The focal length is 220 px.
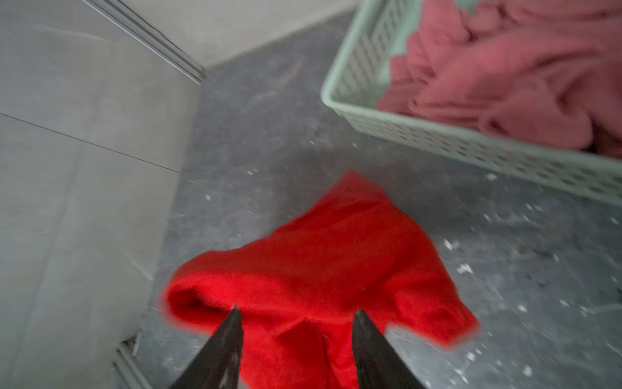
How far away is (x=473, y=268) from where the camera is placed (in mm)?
212

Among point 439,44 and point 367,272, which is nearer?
point 367,272

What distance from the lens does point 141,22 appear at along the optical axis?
52.2cm

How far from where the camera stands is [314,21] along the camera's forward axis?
1.333 feet

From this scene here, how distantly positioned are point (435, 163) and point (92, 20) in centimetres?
72.3

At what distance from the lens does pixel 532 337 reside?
18.3 cm

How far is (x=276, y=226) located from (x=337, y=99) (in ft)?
0.660

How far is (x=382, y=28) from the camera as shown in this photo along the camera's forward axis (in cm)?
27.3

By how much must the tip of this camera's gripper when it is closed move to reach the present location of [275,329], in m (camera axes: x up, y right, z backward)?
(-0.037, -0.015, -0.058)

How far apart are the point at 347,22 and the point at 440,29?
0.184 meters

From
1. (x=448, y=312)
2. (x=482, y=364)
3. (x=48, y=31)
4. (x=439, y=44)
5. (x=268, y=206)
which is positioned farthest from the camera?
(x=48, y=31)

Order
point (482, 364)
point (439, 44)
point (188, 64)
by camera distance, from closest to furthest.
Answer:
1. point (482, 364)
2. point (439, 44)
3. point (188, 64)

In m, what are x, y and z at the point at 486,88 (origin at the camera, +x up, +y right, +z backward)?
(0.082, 0.154, -0.177)

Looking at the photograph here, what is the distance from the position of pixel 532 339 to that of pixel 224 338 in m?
0.256

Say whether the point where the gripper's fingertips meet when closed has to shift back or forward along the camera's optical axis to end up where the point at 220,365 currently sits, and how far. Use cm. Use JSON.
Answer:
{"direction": "back", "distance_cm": 2.6}

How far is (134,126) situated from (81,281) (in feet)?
1.190

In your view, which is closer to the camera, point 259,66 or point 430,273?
point 430,273

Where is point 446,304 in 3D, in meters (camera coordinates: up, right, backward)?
(-0.066, 0.095, -0.139)

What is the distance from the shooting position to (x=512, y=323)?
0.626ft

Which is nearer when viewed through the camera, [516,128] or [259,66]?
[516,128]

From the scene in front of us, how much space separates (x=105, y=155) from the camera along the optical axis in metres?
0.511

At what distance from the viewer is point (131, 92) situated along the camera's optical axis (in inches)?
21.34

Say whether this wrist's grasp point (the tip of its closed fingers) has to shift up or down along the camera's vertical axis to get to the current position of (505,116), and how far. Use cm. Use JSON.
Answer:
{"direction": "up", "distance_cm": 9.8}

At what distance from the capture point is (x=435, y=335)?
144mm

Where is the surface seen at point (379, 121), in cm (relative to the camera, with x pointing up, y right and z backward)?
(7.4, 8.7, -23.2)

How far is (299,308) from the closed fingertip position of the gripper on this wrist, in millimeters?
42

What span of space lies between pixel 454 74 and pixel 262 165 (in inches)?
11.79
